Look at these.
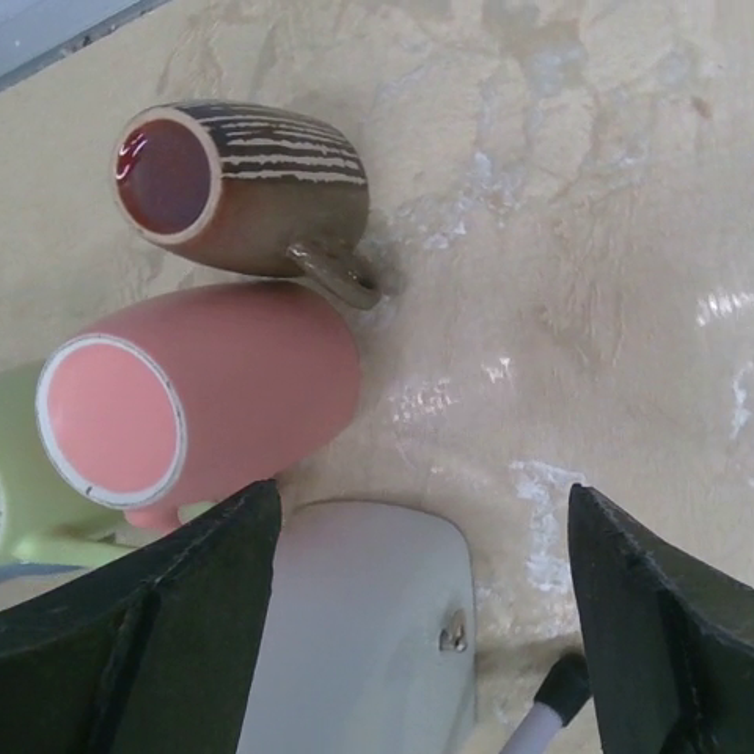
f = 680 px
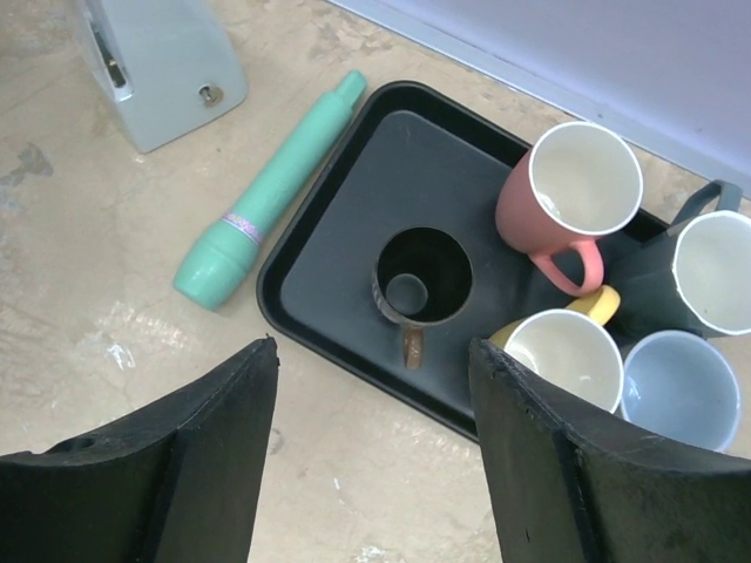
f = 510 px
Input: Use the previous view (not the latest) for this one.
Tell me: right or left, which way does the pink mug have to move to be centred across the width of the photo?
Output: Right.
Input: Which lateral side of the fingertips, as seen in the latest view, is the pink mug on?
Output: Right.
